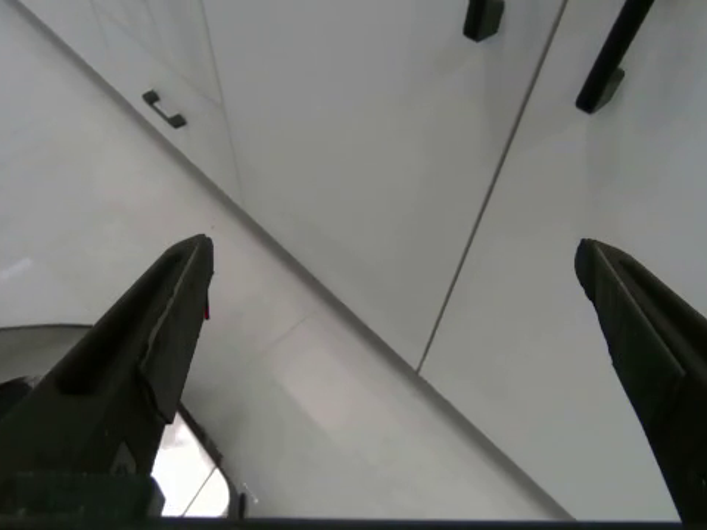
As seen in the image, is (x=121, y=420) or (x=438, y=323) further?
(x=438, y=323)

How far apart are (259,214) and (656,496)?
2.073 feet

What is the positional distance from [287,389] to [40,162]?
74.6cm

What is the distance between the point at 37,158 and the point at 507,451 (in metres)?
1.079

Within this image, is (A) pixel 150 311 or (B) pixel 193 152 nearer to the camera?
(A) pixel 150 311

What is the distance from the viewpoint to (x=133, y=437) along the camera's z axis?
3.42 inches

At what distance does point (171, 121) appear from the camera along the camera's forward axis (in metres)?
0.831

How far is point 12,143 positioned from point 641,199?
4.024 ft

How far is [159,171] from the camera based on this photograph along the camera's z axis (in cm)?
102.0

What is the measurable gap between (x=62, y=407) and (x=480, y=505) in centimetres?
70.9

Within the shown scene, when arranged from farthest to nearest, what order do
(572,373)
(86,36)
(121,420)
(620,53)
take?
(86,36) > (572,373) > (620,53) > (121,420)

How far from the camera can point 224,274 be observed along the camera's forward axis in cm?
88.9

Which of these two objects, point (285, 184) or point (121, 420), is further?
point (285, 184)

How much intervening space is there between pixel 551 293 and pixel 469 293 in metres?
0.097

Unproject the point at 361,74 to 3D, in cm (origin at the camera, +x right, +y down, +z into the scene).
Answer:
(0.7, -16.2, 40.7)

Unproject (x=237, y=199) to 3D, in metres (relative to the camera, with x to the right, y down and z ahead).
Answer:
(-0.200, -0.114, 0.839)

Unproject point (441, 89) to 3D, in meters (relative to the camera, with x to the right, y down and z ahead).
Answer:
(0.064, -0.128, 0.349)

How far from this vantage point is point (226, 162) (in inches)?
30.72

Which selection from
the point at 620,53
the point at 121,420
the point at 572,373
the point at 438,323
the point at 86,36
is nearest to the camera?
the point at 121,420

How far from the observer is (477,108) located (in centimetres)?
33.2

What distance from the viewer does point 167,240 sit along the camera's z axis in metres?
0.925

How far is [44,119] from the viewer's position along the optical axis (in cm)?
110.0

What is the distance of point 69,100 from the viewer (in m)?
1.138
